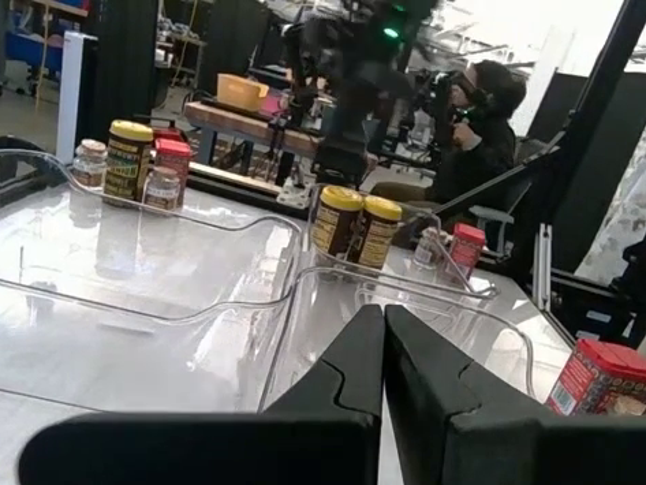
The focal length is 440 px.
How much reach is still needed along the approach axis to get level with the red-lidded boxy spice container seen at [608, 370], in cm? The red-lidded boxy spice container seen at [608, 370] is 21.9 cm ahead.
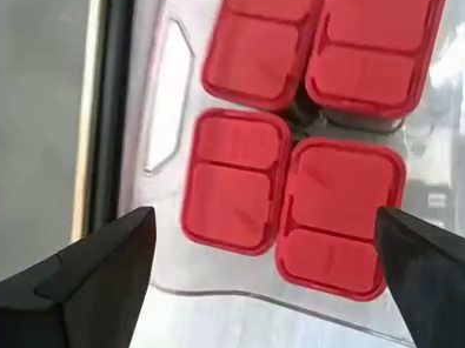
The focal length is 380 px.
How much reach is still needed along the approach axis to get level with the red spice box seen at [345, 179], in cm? The red spice box seen at [345, 179] is 5.0 cm ahead.
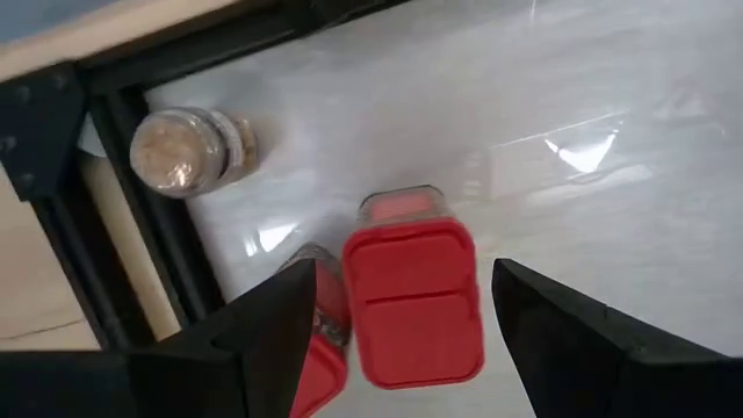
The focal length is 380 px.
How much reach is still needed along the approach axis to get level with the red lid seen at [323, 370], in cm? The red lid seen at [323, 370] is 1.8 cm ahead.
